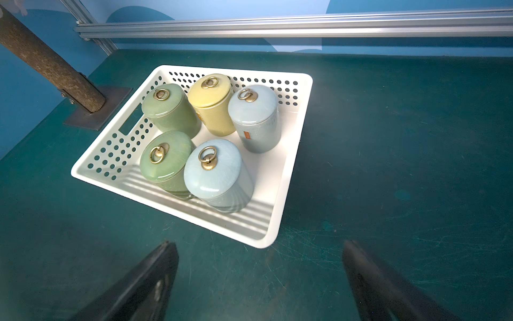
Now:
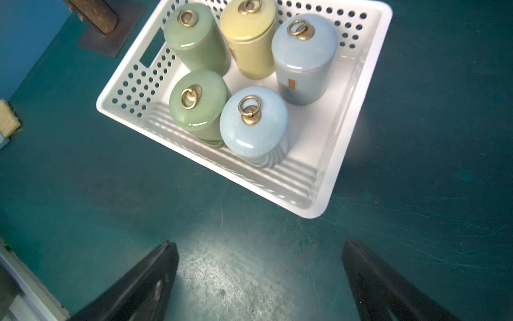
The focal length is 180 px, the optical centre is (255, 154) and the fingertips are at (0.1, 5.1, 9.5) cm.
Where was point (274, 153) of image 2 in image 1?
[238, 197]
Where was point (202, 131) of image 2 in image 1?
[168, 182]
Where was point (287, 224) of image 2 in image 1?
[256, 269]
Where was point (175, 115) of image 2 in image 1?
[144, 170]
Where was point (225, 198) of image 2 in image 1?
[194, 251]
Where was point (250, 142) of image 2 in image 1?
[210, 185]
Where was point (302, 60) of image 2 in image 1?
[251, 116]
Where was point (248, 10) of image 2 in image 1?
[208, 86]
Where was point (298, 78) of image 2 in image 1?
[250, 130]
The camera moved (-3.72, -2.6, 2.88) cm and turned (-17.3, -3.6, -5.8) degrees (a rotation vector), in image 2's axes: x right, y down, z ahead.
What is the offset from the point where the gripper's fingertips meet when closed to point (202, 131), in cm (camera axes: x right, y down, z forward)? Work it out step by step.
Same point in image 1: (168, 182)
Lens distortion: small
With the camera's turn undone = (168, 182) rotated by (17.3, 3.6, 5.8) degrees = (182, 119)
Parallax in x = 182 - 202 = -20 px
Pixels from centre = 182 - 255 = -73 px
Depth = (focal length · move right - pixels from centre · move ahead) / parallax = (180 · (-3.72) - (-73) · 2.88) / (-20) = (-669.6 - (-210.24)) / (-20) = -459.36 / (-20) = 23.0 cm
Right of the camera ≈ -6.9 cm
Down from the camera ≈ -2.7 cm
From the fingertips = (right, down, depth) - fingertips = (-6.9, -2.7, 23.0) - (0.1, 5.1, 9.5) = (-7.0, -7.8, 13.5) cm
Between the fingers? no
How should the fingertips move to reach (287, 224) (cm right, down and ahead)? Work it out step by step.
Same point in image 1: (256, 269)
Lens distortion: small
With the camera's turn undone = (256, 269) rotated by (17.3, 3.6, 5.8) degrees = (259, 203)
Parallax in x = 259 - 287 = -28 px
Pixels from centre = 259 - 255 = 4 px
Depth = (focal length · move right - pixels from centre · move ahead) / parallax = (180 · (-3.72) - 4 · 2.88) / (-28) = (-669.6 - 11.52) / (-28) = -681.12 / (-28) = 24.3 cm
Right of the camera ≈ 4.2 cm
Down from the camera ≈ 8.9 cm
From the fingertips = (right, down, depth) - fingertips = (4.2, 8.9, 24.3) - (0.1, 5.1, 9.5) = (4.1, 3.8, 14.8) cm
Between the fingers? no
